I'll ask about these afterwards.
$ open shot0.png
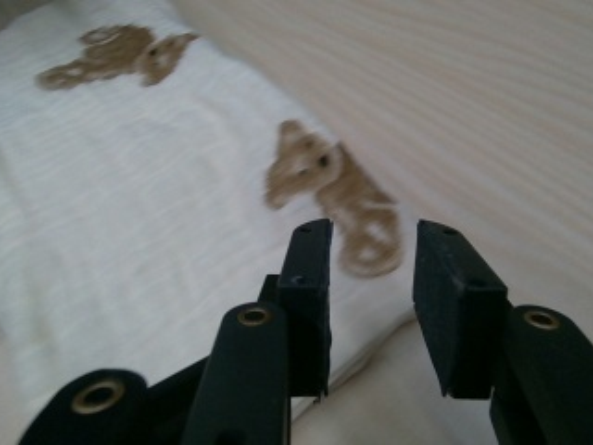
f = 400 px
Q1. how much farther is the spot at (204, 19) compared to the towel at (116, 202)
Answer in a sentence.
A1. The spot at (204, 19) sits deeper in the scene than the towel at (116, 202), by 2.7 inches.

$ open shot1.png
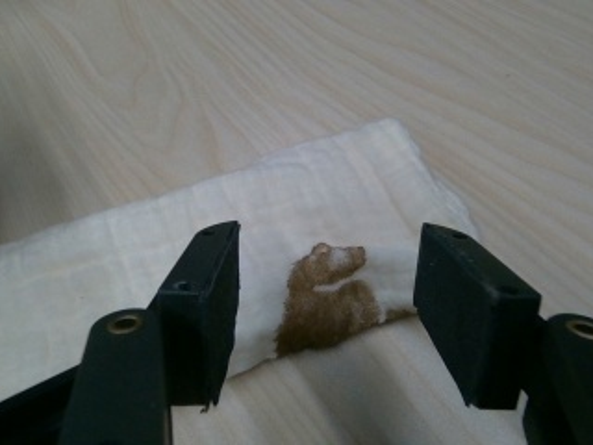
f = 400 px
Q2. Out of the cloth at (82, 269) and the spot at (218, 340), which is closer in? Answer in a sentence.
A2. When the cloth at (82, 269) and the spot at (218, 340) are compared by distance to the camera, the closer is the spot at (218, 340).

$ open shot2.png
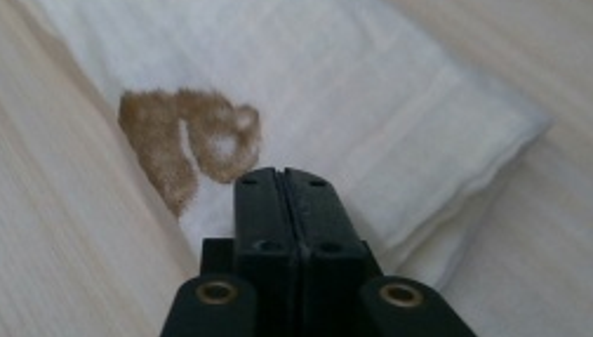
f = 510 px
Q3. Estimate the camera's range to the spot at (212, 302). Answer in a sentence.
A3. Relative to the camera, the spot at (212, 302) sits at a depth of 2.6 inches.

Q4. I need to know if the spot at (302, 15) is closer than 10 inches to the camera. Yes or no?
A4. Yes

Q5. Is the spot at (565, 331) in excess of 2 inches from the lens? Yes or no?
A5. Yes

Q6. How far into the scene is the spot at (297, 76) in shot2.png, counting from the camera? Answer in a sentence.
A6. The depth of the spot at (297, 76) in shot2.png is 5.1 inches.

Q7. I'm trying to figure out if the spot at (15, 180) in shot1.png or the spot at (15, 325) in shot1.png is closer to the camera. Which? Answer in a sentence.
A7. Looking at the spot at (15, 180) in shot1.png and the spot at (15, 325) in shot1.png, the camera sits closer to the spot at (15, 325) in shot1.png.

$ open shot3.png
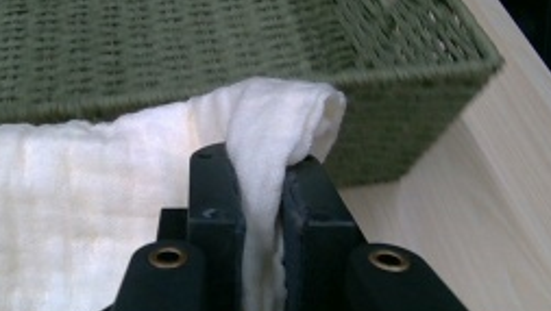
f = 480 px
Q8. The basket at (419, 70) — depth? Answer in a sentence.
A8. From the viewpoint of this photo, the basket at (419, 70) is 9.3 inches away.

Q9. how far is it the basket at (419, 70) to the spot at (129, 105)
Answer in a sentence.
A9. The 3D distance between the basket at (419, 70) and the spot at (129, 105) comes to 5.4 inches.

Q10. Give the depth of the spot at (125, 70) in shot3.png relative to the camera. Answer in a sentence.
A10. The spot at (125, 70) in shot3.png lies at roughly 13.7 inches from the camera.

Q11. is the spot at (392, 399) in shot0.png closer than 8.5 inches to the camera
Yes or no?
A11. Yes

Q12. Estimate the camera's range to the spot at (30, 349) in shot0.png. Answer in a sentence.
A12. The distance from the camera to the spot at (30, 349) in shot0.png is 6.2 inches.

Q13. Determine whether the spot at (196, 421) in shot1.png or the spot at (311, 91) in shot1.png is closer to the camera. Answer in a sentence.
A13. In the depth comparison of the spot at (196, 421) in shot1.png and the spot at (311, 91) in shot1.png, the closer one is the spot at (196, 421) in shot1.png.

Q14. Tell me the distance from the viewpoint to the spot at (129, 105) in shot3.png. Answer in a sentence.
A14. The spot at (129, 105) in shot3.png lies at roughly 7.5 inches from the camera.

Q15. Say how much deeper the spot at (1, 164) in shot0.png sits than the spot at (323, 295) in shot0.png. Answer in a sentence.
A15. The extra depth of the spot at (1, 164) in shot0.png over the spot at (323, 295) in shot0.png is 5.5 inches.

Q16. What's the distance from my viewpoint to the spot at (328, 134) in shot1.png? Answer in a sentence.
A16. The camera is separated from the spot at (328, 134) in shot1.png by 7.2 inches.

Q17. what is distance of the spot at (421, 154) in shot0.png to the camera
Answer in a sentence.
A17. The camera sees the spot at (421, 154) in shot0.png at a depth of 7.2 inches.

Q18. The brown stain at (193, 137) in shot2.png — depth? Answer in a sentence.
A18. Measured from the camera, the brown stain at (193, 137) in shot2.png is 4.8 inches away.

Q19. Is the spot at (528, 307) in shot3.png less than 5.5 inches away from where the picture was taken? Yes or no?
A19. No

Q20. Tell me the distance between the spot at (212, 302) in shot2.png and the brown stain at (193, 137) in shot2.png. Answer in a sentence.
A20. The estimated distance from the brown stain at (193, 137) in shot2.png to the spot at (212, 302) in shot2.png is 2.5 inches.

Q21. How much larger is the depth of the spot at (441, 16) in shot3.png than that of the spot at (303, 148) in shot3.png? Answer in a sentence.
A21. How much farther the spot at (441, 16) in shot3.png is than the spot at (303, 148) in shot3.png from the camera: 7.0 inches.

